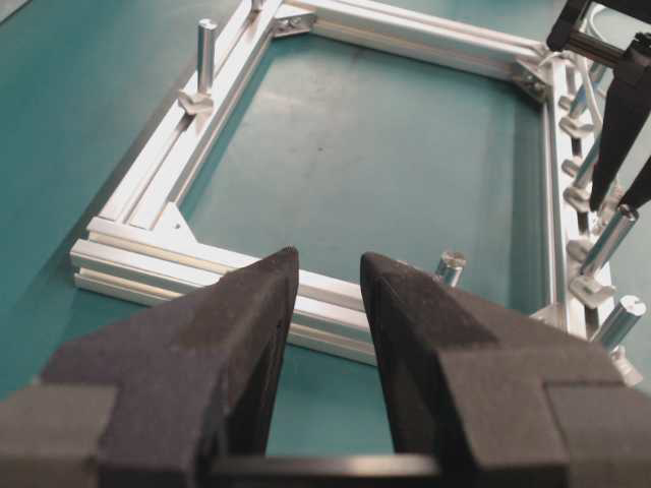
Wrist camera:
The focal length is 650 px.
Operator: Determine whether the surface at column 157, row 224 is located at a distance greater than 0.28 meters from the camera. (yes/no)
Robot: Yes.
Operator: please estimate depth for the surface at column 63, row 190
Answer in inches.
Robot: 16.3 inches.
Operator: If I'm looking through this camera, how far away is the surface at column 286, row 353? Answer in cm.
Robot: 35.3 centimeters.
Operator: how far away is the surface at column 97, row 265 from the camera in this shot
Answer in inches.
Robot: 13.8 inches.
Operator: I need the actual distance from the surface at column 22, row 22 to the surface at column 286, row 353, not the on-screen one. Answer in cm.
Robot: 38.2 centimeters.
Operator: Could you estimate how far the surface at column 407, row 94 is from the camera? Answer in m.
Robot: 0.545 meters.
